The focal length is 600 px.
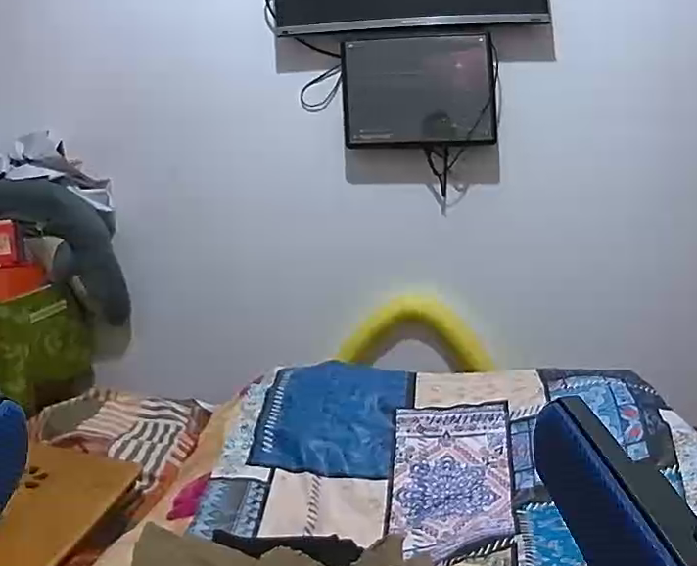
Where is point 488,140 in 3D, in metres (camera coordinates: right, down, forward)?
(0.365, -0.359, 1.493)

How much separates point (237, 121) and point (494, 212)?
763 millimetres

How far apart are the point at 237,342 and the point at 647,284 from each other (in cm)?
121.6

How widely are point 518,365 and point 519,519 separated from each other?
1059mm

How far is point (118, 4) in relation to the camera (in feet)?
5.355

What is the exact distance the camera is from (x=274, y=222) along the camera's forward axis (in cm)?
170.3

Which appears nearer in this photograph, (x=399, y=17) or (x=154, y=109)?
(x=399, y=17)

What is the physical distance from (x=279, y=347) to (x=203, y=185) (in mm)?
529

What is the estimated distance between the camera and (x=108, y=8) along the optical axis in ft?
5.378

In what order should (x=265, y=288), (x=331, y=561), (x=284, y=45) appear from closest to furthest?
1. (x=331, y=561)
2. (x=284, y=45)
3. (x=265, y=288)

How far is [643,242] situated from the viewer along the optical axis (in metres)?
1.551

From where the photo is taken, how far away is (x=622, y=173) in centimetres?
152.1

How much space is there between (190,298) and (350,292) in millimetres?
492

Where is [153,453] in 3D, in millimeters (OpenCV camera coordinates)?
(-349, 316, 1035)

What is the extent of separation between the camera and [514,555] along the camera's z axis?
1.836 ft

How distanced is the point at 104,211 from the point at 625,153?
1.517 meters

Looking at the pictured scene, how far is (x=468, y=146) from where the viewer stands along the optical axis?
1565 millimetres

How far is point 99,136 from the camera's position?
1.732 meters

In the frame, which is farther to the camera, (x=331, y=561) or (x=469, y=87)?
(x=469, y=87)

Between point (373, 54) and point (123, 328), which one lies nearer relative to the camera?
point (373, 54)

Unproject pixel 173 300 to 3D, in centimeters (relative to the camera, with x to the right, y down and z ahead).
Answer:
(-53.4, 5.8, 180.5)

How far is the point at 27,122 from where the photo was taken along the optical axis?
5.779 ft

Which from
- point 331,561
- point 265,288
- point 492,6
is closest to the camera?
point 331,561
